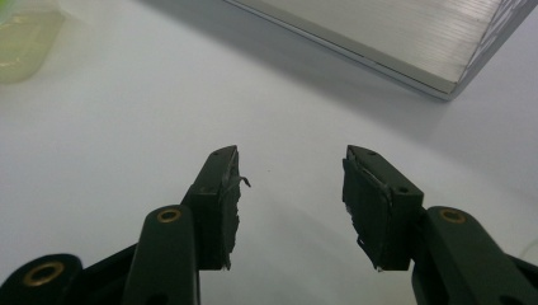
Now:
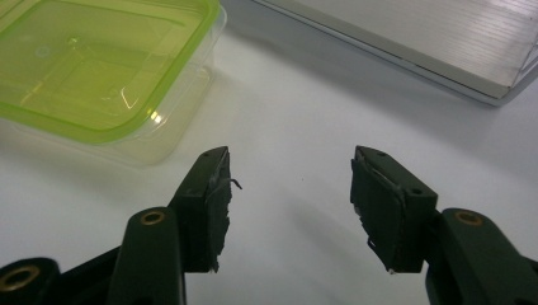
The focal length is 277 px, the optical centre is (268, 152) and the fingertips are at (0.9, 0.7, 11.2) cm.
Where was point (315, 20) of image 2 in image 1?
[281, 19]
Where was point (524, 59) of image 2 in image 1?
[470, 57]
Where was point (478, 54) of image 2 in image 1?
[431, 52]
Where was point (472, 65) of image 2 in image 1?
[425, 62]
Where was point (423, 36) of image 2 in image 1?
[382, 35]
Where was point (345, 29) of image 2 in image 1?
[311, 29]
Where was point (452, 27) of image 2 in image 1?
[408, 27]
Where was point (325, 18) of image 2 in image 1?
[291, 18]
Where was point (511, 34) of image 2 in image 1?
[460, 35]
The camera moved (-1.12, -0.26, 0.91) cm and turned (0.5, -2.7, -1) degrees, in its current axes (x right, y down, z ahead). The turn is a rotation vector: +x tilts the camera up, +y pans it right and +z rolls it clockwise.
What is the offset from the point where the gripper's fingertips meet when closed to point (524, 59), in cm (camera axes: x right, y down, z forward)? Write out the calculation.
Same point in image 1: (470, 57)
Lens distortion: small
Corrected for the turn = (470, 57) rotated by (-0.5, 2.7, 1) degrees = (492, 60)
Disparity in x = 492 - 524 = -32 px
Pixels from centre = 492 - 268 = 224 px
Depth = (focal length * move right - pixels from centre * move ahead) / disparity = (277 * (-1.12) - 224 * 0.91) / (-32) = (-310.24 - 203.84) / (-32) = -514.08 / (-32) = 16.1 cm
Right of the camera: about 15.0 cm
Down from the camera: about -5.5 cm
From the fingertips = (right, down, depth) - fingertips = (15.0, -5.5, 16.1) - (0.9, 0.7, 11.2) = (14.1, -6.2, 4.9) cm
Between the fingers? no
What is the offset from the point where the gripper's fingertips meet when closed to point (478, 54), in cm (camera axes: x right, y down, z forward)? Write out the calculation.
Same point in image 1: (431, 52)
Lens distortion: small
Corrected for the turn = (431, 52) rotated by (-0.5, 2.7, 1) degrees = (450, 55)
Disparity in x = 450 - 478 = -28 px
Pixels from centre = 450 - 268 = 182 px
Depth = (focal length * move right - pixels from centre * move ahead) / disparity = (277 * (-1.12) - 182 * 0.91) / (-28) = (-310.24 - 165.62) / (-28) = -475.86 / (-28) = 17.0 cm
Right of the camera: about 13.1 cm
Down from the camera: about -6.1 cm
From the fingertips = (right, down, depth) - fingertips = (13.1, -6.1, 17.0) - (0.9, 0.7, 11.2) = (12.2, -6.8, 5.8) cm
Between the fingers? no
